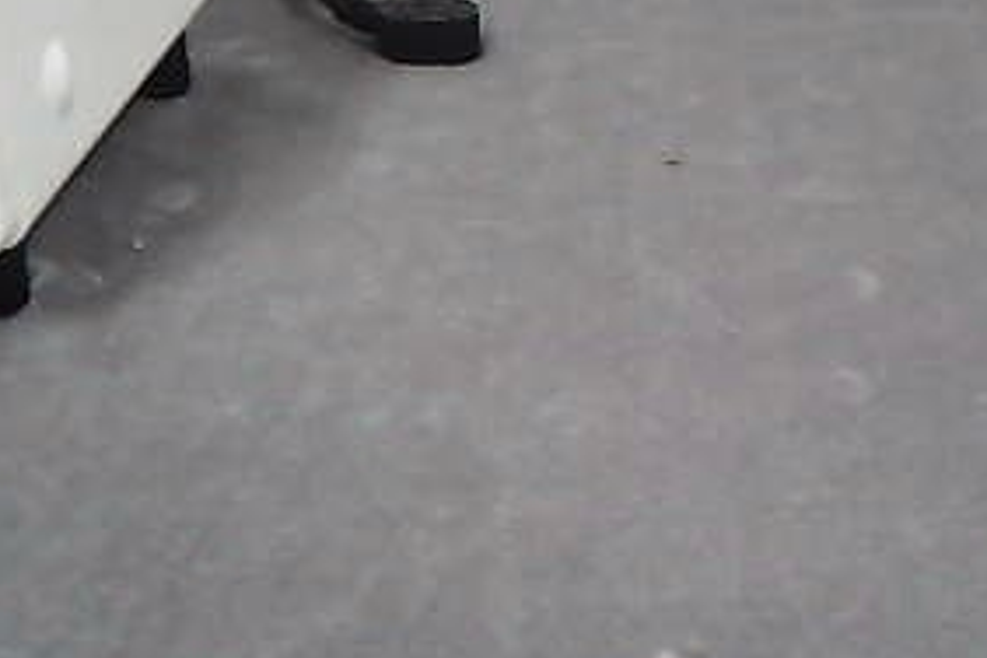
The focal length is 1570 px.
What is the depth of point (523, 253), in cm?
43.8
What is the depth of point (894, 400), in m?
0.38
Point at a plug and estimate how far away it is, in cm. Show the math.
Location: (428, 29)
Edge pixels: (376, 7), (474, 7)
Size in pixels = 474 - 376 = 98 px
Actual size ~ 3.5 cm
Distance from the camera = focal length * actual size / size in pixels = 1570 * 3.5 / 98 = 56.1 cm
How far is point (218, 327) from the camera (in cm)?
39.9
